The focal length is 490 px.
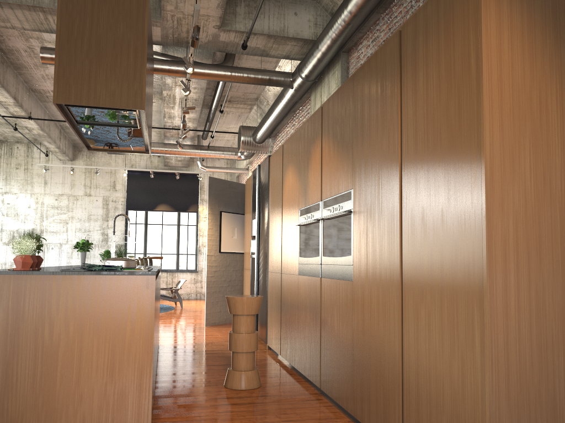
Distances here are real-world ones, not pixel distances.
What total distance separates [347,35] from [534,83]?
3961 millimetres

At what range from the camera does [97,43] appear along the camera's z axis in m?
3.74

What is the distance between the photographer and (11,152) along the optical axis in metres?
16.2

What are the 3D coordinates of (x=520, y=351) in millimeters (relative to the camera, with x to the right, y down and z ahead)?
(1188, 621, 2446)

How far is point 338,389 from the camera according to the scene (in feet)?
14.5

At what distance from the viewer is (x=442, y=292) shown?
282 cm

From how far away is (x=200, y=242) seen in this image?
17.4 metres

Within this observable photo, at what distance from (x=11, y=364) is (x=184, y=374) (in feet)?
8.63

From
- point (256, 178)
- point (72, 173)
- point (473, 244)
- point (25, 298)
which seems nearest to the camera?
point (473, 244)

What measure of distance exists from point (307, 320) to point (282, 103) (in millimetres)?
4816

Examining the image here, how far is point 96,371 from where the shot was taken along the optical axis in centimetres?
353

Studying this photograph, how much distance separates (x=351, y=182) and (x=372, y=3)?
7.80ft

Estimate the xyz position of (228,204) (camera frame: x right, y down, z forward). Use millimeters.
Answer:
(-1183, -499, 10752)

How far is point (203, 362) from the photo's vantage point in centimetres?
651

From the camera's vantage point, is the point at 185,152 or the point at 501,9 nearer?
the point at 501,9

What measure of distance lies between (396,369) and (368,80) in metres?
2.25

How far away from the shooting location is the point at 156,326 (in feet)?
16.9

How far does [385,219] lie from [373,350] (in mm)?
1004

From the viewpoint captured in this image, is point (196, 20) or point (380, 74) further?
point (196, 20)

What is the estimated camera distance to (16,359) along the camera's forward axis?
341 centimetres

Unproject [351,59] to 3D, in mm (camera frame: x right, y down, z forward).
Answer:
(975, -2369, 6883)

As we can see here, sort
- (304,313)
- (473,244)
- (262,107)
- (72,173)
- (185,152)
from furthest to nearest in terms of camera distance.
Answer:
(72,173) > (185,152) > (262,107) > (304,313) > (473,244)

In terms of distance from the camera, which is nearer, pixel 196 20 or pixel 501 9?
pixel 501 9
